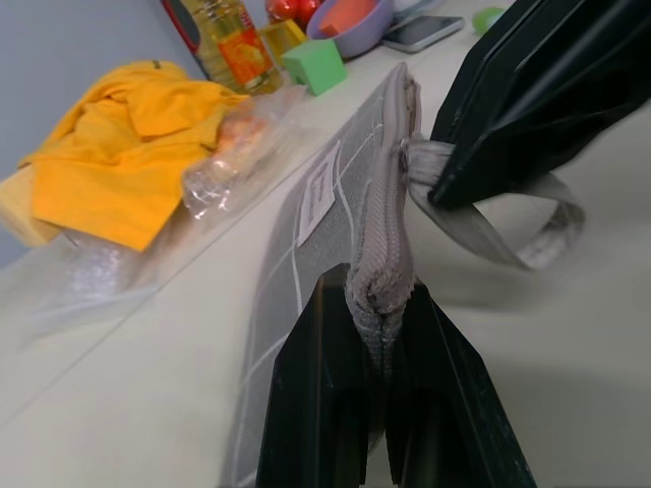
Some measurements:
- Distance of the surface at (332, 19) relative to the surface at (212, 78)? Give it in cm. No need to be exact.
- around 20 centimeters
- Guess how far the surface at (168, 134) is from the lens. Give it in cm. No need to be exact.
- around 41 centimeters
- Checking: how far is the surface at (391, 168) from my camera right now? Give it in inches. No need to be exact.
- around 4 inches
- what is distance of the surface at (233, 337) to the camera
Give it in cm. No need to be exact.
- around 21 centimeters
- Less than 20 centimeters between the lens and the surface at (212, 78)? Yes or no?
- no
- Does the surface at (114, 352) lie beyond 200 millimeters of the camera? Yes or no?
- yes
